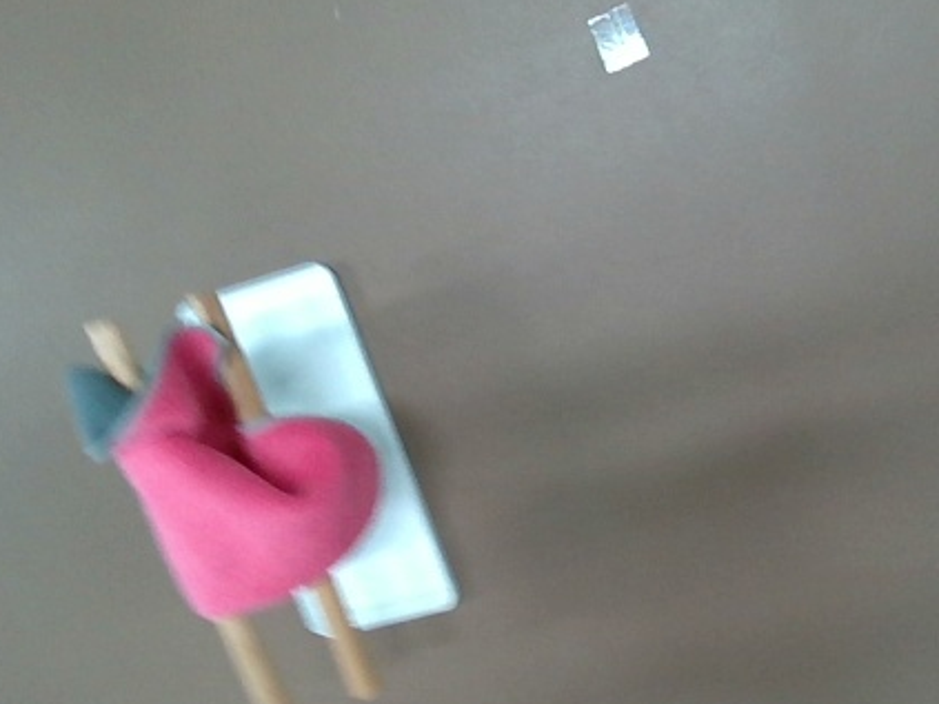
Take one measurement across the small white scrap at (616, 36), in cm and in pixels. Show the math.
True size ≈ 3.2 cm
Opposite edges: (605, 11), (630, 65)
Apparent size = √((630 − 605)² + (65 − 11)²) = 60 px
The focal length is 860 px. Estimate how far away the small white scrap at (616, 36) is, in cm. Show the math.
Depth = focal length × true size / apparent size = 860 × 3.2 / 60 = 45.9 cm
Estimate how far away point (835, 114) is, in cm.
47.4
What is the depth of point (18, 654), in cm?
63.5
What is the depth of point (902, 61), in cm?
46.3
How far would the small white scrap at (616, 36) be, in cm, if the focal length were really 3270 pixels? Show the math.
Depth = focal length × true size / apparent size = 3270 × 3.2 / 60 = 174.4 cm
